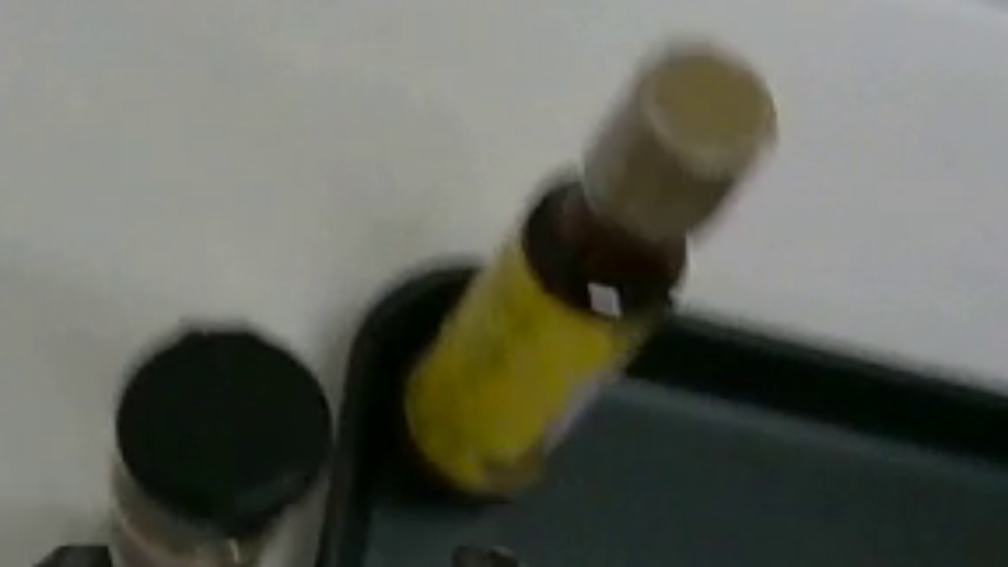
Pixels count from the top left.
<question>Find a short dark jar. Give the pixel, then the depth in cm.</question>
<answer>(211, 470), 25.1cm</answer>
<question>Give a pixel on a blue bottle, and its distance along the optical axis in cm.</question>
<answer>not found</answer>
